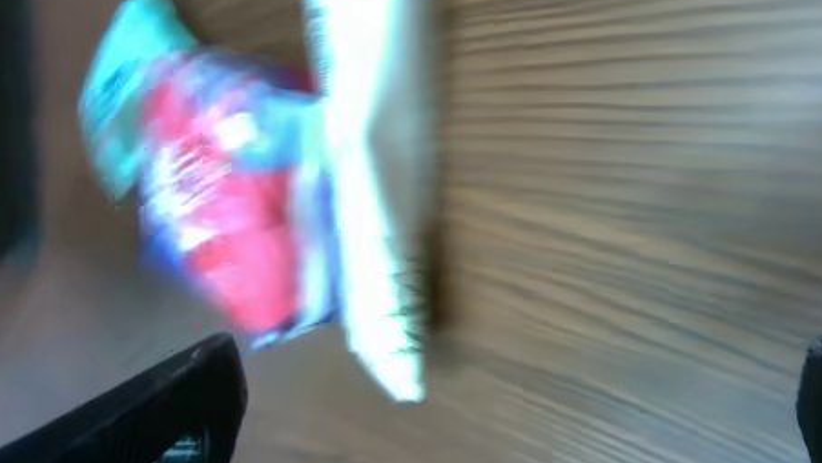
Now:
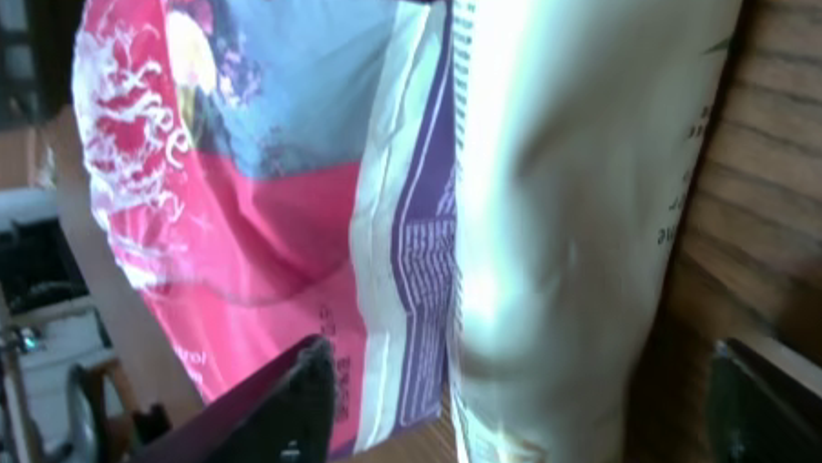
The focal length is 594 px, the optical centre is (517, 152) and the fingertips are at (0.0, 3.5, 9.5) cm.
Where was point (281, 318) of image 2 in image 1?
[277, 235]
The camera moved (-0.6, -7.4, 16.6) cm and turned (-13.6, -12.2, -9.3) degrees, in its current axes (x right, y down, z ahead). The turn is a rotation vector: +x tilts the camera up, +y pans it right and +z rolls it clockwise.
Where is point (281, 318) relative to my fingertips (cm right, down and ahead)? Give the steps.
In image 1: (277, 235)
Lens distortion: small
Corrected for the turn = (277, 235) rotated by (13.6, 12.2, 9.3) degrees = (416, 65)
Shift in y = 65 − 318 = -253 px
Pixels from centre = 65 − 152 = -87 px
Depth = (focal length × move down − pixels from centre × move ahead) ÷ shift = (594 × (-7.4) − (-87) × 16.6) ÷ (-253) = (-4395.6 − (-1444.2)) ÷ (-253) = -2951.4 ÷ (-253) = 11.7 cm
Right of the camera = (x − centre x) × depth ÷ focal length = (281 − 517) × 11.7 ÷ 594 = -4.6 cm
Down from the camera = (y − centre y) × depth ÷ focal length = (318 − 152) × 11.7 ÷ 594 = 3.3 cm
Offset = (right, down, depth) − fingertips = (-4.6, 3.3, 11.7) − (0.0, 3.5, 9.5) = (-4.6, -0.2, 2.2) cm
Between the fingers? no
